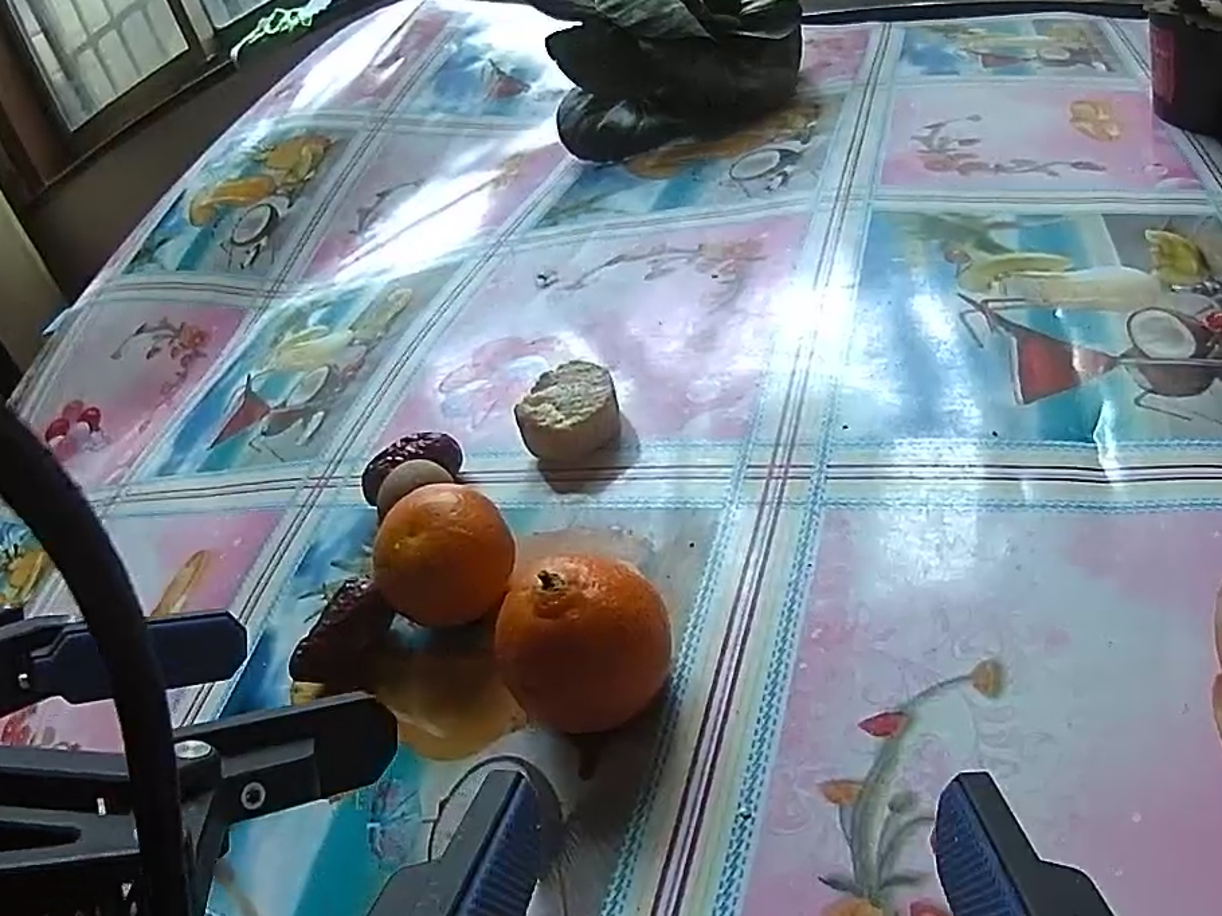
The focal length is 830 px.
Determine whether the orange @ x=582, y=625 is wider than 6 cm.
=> no
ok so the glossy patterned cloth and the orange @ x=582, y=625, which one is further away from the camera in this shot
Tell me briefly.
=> The glossy patterned cloth sits farther back.
